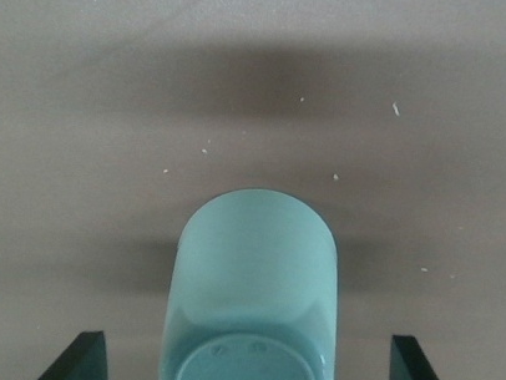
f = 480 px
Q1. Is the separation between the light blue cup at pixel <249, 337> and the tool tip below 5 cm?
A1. Yes.

